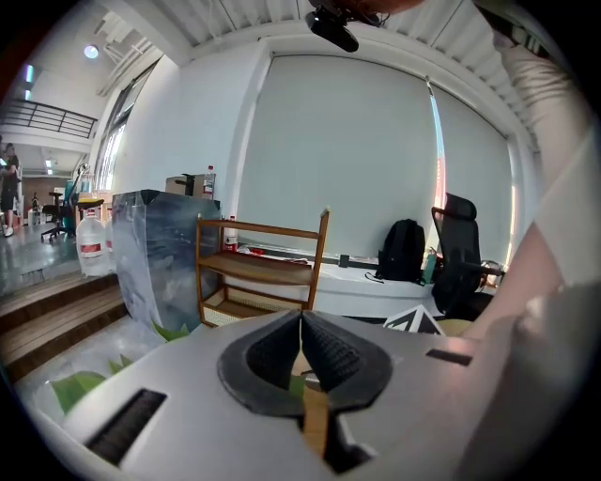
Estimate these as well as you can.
Measured from the camera, the closer of the point at (x=192, y=206) and the point at (x=231, y=279) is the point at (x=192, y=206).
The distance separating the point at (x=354, y=130) and the point at (x=231, y=279) is roughly 1.586 metres.
The point at (x=209, y=308) sits 0.755 metres from the camera.
The point at (x=192, y=206) lies at a distance from the point at (x=232, y=243) of about 0.430 metres.
